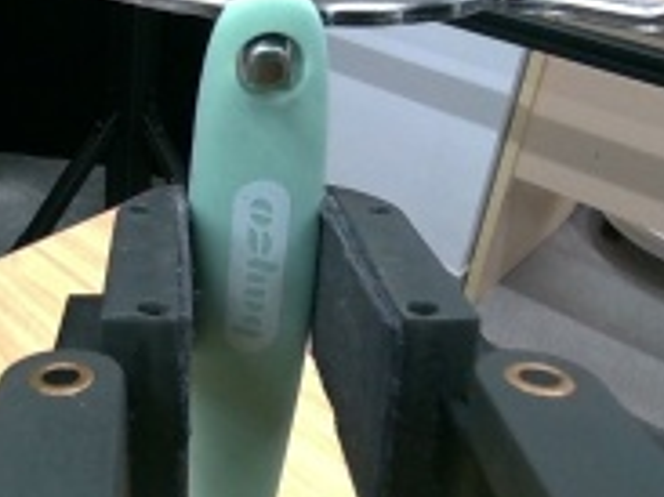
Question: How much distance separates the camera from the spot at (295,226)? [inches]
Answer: 4.0

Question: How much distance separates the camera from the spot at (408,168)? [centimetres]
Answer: 172.5

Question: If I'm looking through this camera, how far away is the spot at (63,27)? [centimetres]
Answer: 190.1

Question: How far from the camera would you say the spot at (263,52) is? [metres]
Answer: 0.091

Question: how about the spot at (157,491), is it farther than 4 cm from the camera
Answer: yes

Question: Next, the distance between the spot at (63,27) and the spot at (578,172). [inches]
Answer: 49.3

